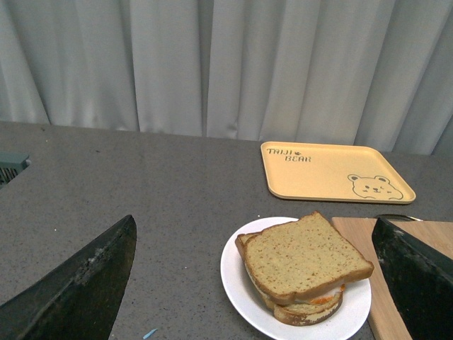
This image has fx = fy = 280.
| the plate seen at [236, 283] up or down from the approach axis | down |
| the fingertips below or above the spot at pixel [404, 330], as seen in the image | above |
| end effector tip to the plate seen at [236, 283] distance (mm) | 286 |
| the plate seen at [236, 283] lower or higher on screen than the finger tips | lower |
